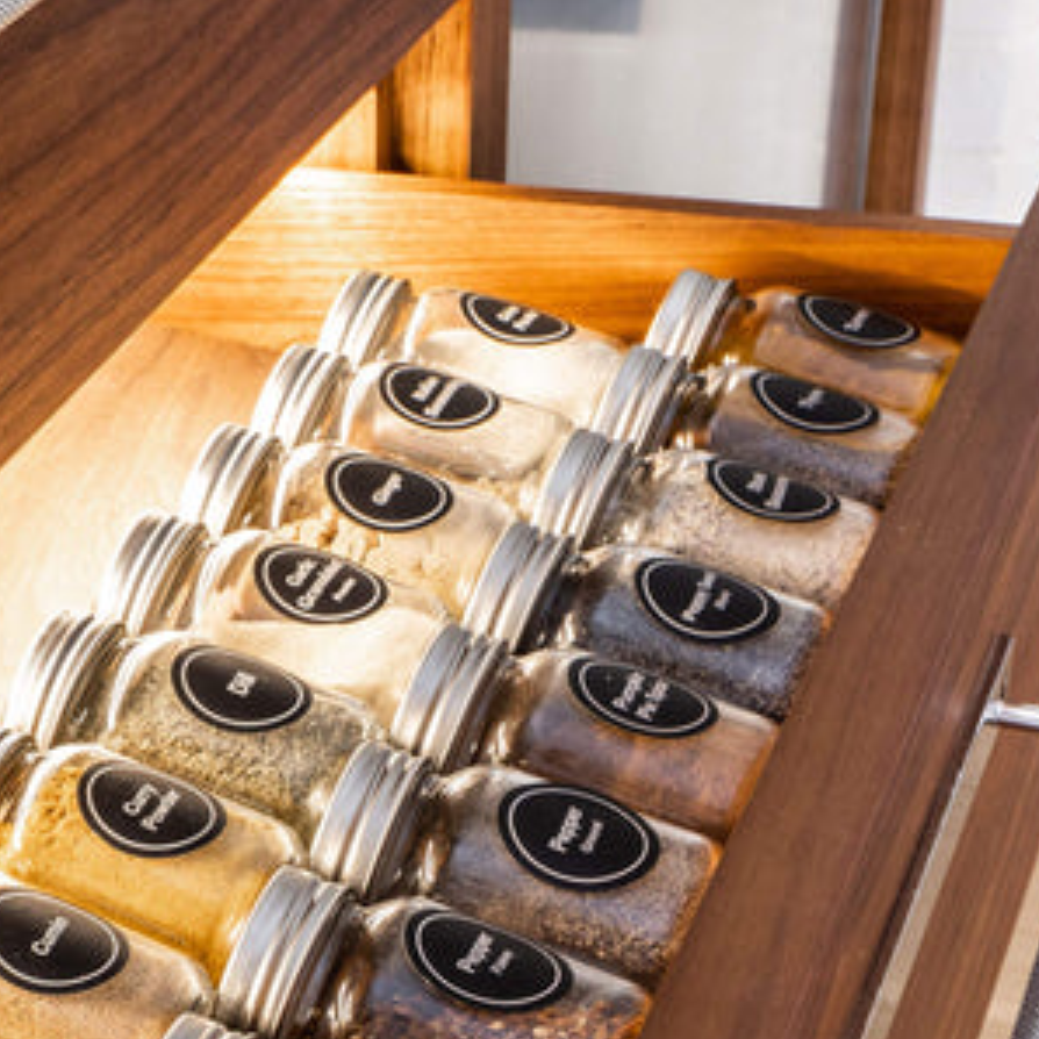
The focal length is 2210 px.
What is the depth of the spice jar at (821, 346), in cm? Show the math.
Endpoints: (657, 309), (948, 375)
Physical size ≈ 14.5 cm
Size in pixels = √((948 - 657)² + (375 - 309)²) = 298 px
Depth = focal length × physical size / size in pixels = 2210 × 14.5 / 298 = 107.5 cm
